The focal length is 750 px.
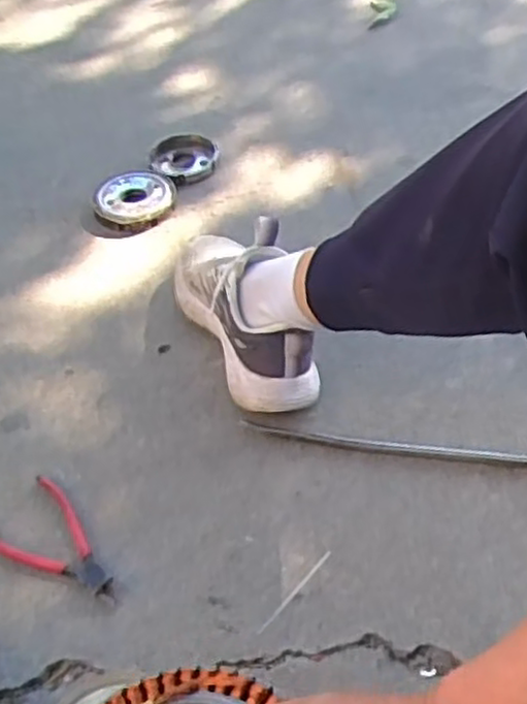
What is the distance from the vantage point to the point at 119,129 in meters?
1.034

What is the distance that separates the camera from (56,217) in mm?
946

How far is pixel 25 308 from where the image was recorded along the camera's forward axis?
85.5 cm

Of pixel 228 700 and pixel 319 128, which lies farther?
pixel 319 128

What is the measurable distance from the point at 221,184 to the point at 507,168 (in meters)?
0.598

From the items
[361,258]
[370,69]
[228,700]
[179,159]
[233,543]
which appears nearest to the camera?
[228,700]

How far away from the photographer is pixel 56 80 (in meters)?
1.121

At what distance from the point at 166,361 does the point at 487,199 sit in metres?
0.446

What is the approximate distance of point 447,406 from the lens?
2.438 ft

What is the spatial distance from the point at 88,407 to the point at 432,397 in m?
0.351

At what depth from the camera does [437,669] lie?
59.6cm

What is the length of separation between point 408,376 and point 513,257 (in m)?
0.359

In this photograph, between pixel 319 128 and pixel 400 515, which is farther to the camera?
pixel 319 128

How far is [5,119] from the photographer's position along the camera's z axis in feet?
3.474

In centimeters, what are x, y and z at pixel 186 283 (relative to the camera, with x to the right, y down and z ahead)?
(-8.3, -7.3, 80.8)

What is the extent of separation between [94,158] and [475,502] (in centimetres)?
65.5

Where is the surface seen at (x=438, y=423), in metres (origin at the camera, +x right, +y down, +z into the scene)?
(0.173, 0.071, 0.731)

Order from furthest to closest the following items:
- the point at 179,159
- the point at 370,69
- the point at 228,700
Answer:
the point at 370,69 > the point at 179,159 > the point at 228,700

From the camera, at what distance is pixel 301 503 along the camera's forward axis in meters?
0.688

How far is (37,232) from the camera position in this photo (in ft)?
3.044

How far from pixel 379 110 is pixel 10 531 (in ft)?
2.474

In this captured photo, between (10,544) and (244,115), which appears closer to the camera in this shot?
(10,544)

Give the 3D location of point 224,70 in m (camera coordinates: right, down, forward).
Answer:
(-0.058, -0.421, 1.136)
